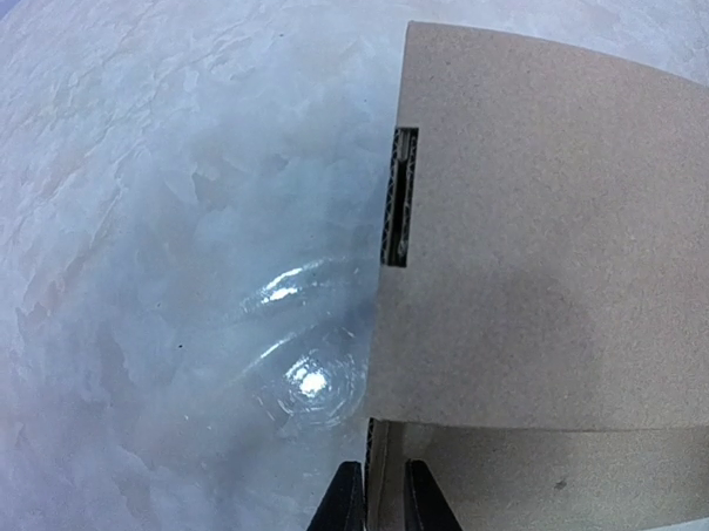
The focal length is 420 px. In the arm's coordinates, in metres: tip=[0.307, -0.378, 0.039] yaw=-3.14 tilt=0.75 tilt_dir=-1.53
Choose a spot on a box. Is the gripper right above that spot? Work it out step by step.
Box: pixel (561, 349)
Going straight down, the gripper lands at: (385, 460)
Error right in the picture ≈ 0.038 m
Error up in the picture ≈ 0.027 m
Picture right, in the arm's axes = (cos(yaw), sin(yaw)) = (cos(-3.14), sin(-3.14)) = (-1.000, -0.002)
Picture up, in the arm's axes = (-sin(yaw), cos(yaw)) = (0.002, -1.000)
Move = error right × picture right + error up × picture up = 0.038 × (-1.000, -0.002) + 0.027 × (0.002, -1.000) = (-0.038, -0.027) m
Target = tip + move = (0.307, -0.378) + (-0.038, -0.027) = (0.269, -0.405) m
Length of the move = √((-0.038)² + (-0.027)²) = 0.047 m
Lined up (within 0.02 m)? 0.047 ≥ 0.02, so no
